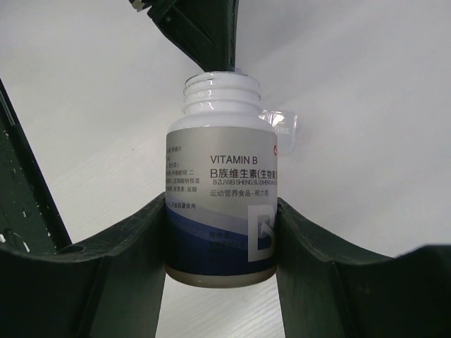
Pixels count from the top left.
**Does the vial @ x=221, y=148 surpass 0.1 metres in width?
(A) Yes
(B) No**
(B)

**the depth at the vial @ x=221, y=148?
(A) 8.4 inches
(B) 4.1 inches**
(B)

